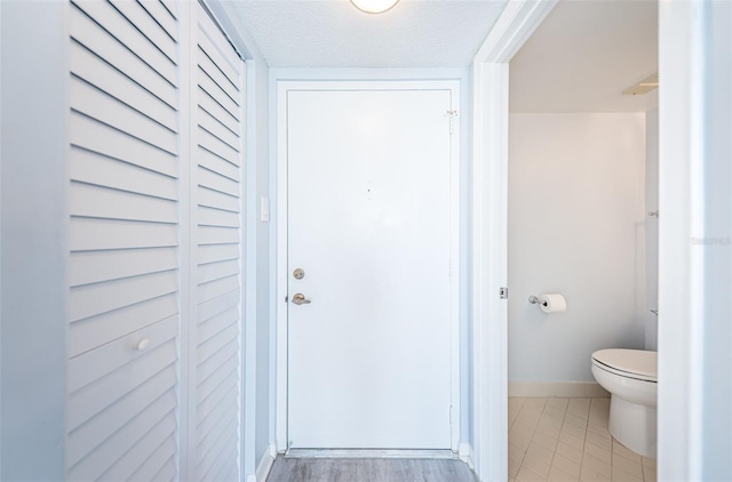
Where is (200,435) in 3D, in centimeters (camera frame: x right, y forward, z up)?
(-55, 104, -64)

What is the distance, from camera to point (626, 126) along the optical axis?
2.33m

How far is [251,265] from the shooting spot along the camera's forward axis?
1433 millimetres

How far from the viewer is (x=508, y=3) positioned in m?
1.19

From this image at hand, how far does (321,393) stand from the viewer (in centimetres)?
170

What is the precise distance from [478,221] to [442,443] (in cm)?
120

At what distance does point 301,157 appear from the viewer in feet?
5.54

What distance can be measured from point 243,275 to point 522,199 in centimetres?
201

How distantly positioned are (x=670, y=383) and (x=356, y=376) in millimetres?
1357

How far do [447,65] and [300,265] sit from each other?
1.31 m

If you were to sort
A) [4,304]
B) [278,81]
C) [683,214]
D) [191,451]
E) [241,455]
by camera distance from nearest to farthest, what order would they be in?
[4,304], [683,214], [191,451], [241,455], [278,81]

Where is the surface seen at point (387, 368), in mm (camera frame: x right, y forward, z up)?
(114, 1692, -685)

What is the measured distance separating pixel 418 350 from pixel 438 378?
188mm

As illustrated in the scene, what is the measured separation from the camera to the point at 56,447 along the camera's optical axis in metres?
0.54

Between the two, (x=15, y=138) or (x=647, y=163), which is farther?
(x=647, y=163)

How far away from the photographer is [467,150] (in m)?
1.66

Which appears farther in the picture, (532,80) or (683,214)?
(532,80)

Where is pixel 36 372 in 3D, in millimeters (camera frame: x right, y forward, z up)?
(-525, 501, -210)

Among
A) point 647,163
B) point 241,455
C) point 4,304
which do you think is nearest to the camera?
point 4,304

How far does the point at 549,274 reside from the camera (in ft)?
7.71

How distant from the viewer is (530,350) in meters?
2.38

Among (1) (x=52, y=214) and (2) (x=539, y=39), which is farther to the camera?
(2) (x=539, y=39)

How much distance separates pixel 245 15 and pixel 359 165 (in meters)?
0.79
